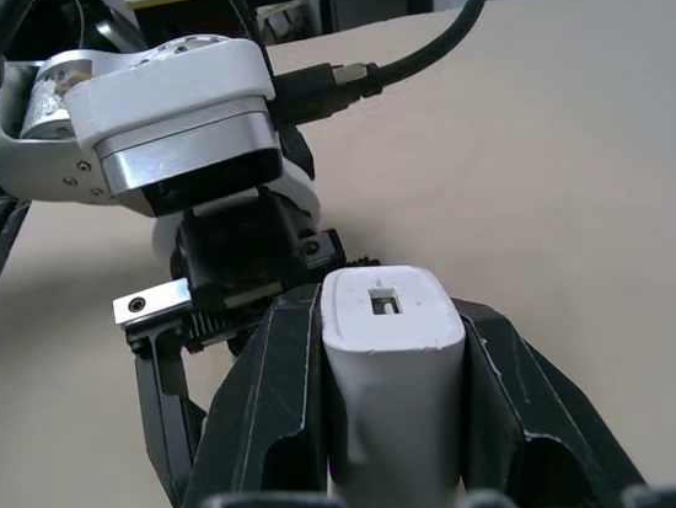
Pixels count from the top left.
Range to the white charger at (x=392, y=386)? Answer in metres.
around 0.069 metres
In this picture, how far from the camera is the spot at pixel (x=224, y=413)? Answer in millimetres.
around 60 millimetres
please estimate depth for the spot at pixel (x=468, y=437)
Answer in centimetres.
around 7.2 centimetres
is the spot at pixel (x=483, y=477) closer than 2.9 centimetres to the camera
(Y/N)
N
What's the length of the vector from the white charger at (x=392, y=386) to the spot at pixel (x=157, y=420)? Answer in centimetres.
around 10.8 centimetres
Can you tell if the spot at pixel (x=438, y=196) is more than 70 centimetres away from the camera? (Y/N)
N
